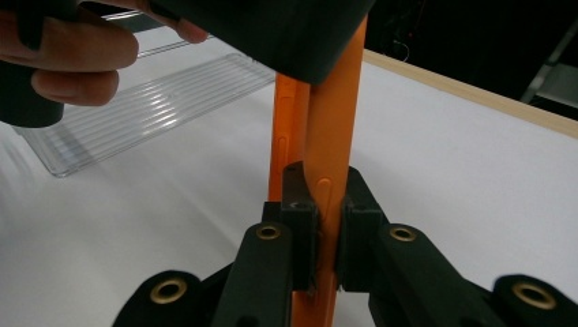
**delta depth pixel (386, 202) vs pixel (318, 100) in inches? Leave out the unit.**
5.9

**Distance of the thin orange wall near (330, 136) relative to pixel (404, 78) in inches? Leave out the unit.**
13.7

**I'm trying to tell which is farther from the camera, pixel (404, 78) or the thin orange wall near (330, 136).**
pixel (404, 78)

**What depth would a depth sensor at the camera report for pixel (409, 256) in inches? Leave out the unit.**
2.5

**How far is pixel (368, 200) from me, looking through this camera in inches? Leave out the unit.**
3.1

**Report the depth value at pixel (261, 179). (in inches) Leave out the unit.**
9.1

**Tell me how far into the scene pixel (262, 158) sits, measured from the camera. (in inches) Leave out the unit.**
9.9

